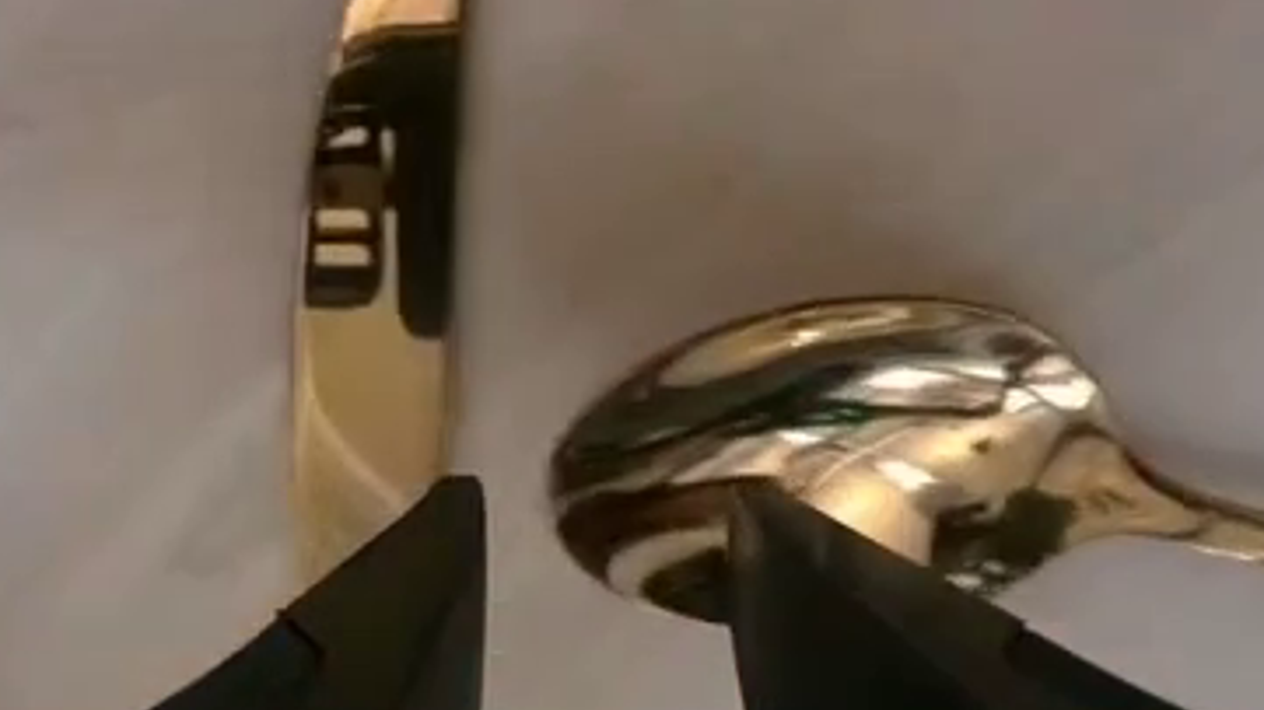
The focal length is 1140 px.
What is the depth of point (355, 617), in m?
0.075
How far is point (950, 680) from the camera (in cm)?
6.6
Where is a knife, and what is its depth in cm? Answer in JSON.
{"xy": [390, 124], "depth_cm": 14.3}
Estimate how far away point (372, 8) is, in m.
0.138
